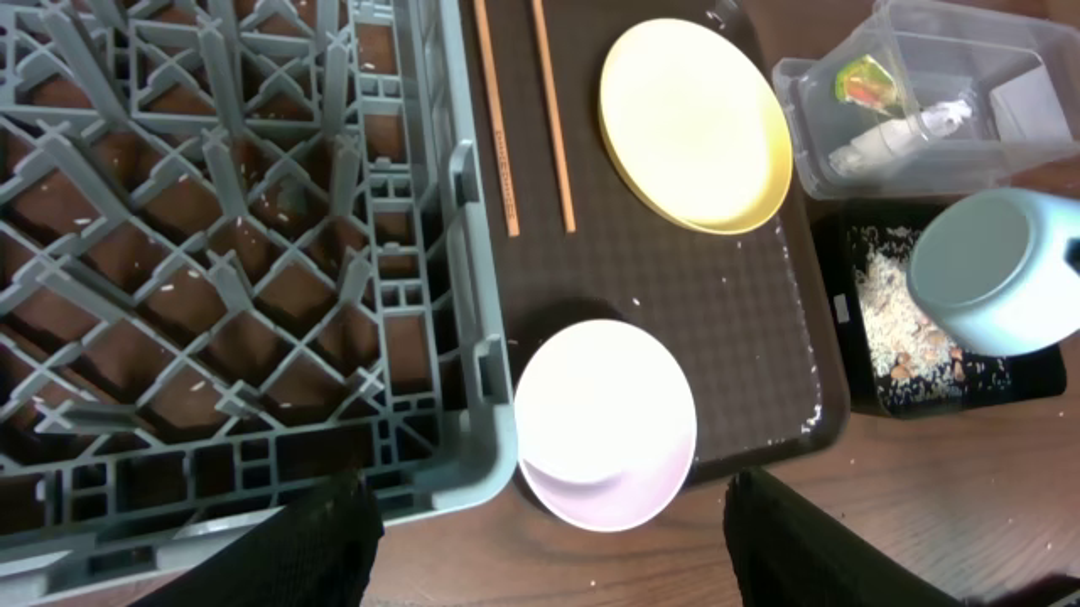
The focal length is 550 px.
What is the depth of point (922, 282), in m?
0.392
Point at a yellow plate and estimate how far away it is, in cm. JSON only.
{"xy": [692, 115], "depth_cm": 44.5}
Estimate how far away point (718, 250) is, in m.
0.435
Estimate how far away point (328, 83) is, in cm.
28.9
